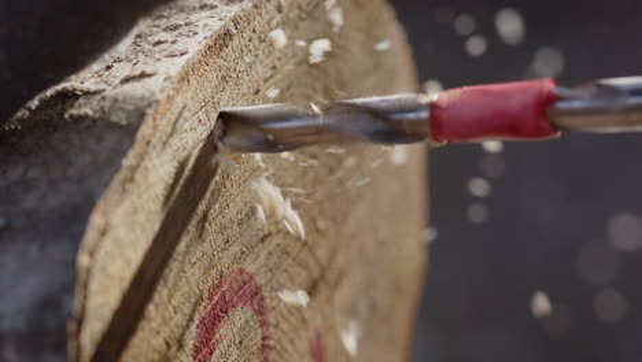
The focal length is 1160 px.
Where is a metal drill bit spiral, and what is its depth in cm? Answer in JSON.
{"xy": [328, 125], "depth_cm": 28.5}
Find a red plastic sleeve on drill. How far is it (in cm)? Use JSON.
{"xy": [494, 111], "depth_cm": 26.9}
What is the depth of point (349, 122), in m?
0.285
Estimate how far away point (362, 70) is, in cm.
41.6
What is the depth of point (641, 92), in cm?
25.7
